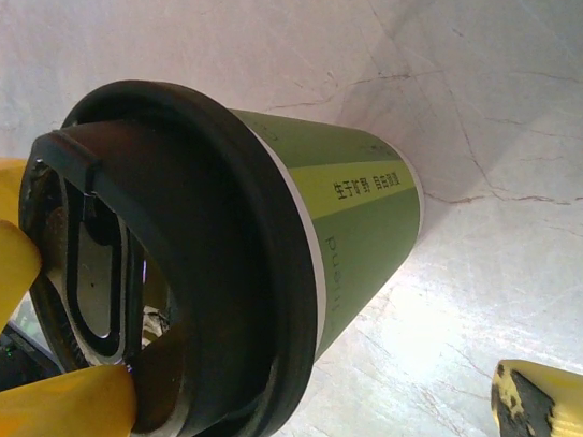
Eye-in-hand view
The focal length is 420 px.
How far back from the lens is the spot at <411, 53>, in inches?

Approx. 6.4in.

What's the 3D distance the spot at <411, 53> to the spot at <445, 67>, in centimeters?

Approx. 1.4cm.

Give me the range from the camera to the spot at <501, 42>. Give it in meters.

Approx. 0.143m.

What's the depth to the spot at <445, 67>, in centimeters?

Approx. 15.6cm.

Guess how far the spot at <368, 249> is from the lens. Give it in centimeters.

Approx. 11.0cm.

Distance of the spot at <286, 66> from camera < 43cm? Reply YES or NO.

YES.

